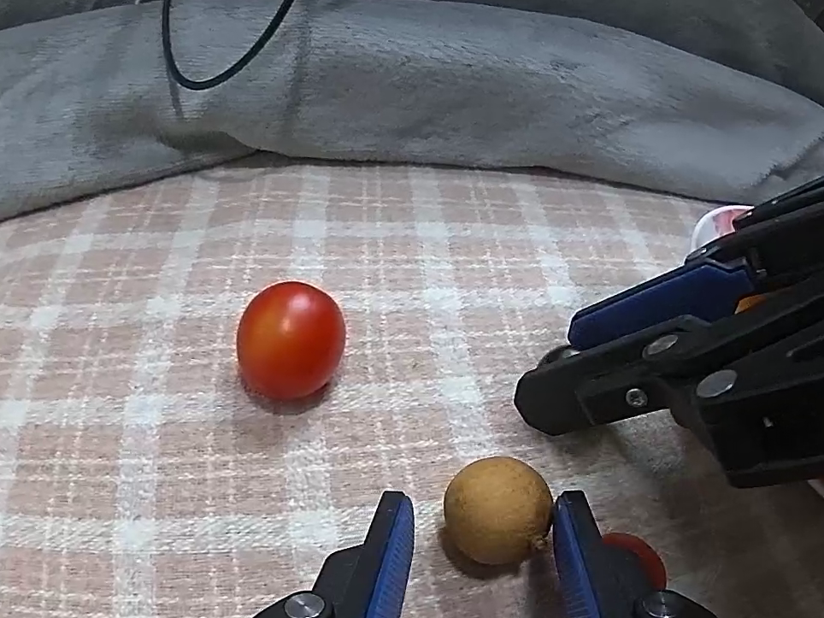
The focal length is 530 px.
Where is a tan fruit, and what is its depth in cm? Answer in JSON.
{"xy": [497, 509], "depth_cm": 11.1}
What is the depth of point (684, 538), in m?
0.150
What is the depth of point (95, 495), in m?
0.110
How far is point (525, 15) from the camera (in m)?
0.215
